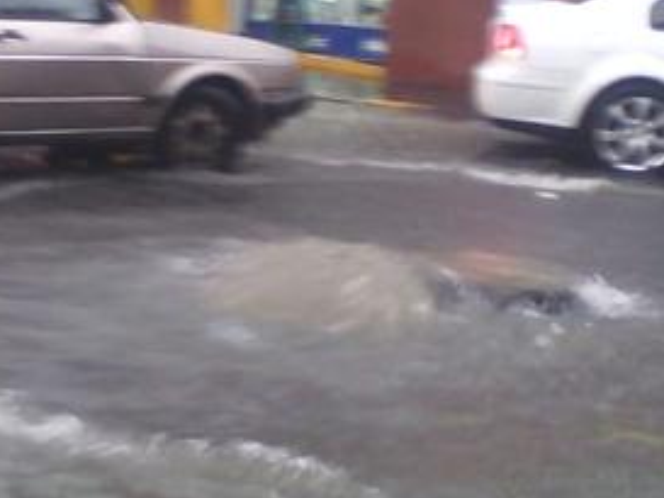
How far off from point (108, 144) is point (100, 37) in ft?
2.24

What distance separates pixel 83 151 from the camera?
11666mm

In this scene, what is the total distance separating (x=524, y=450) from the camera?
233 inches

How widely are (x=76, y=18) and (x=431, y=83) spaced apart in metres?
6.53

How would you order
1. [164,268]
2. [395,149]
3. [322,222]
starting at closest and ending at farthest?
[164,268]
[322,222]
[395,149]

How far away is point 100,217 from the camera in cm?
959

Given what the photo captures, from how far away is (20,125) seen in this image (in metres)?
10.4

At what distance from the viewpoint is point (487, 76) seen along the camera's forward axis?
1209cm

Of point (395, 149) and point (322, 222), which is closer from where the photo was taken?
point (322, 222)

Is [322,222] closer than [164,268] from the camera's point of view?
No

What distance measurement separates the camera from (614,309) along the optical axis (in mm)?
7945

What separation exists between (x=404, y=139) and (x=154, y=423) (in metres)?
7.77

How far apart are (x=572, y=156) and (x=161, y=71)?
3.21 meters

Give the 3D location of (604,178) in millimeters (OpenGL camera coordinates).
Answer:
(1737, 455, -11837)

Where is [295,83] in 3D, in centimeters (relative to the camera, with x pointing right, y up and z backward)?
(-23, 105, -1162)

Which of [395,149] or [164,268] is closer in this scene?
[164,268]

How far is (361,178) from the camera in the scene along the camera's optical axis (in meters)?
11.6

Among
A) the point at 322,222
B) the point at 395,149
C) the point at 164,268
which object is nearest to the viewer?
the point at 164,268

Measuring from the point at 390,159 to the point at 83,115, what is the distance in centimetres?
265

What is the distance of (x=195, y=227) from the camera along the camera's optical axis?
937 centimetres

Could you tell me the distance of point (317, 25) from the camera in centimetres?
1854

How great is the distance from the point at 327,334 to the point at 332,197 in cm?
346

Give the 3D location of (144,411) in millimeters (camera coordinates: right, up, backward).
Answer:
(-632, -550, -6148)
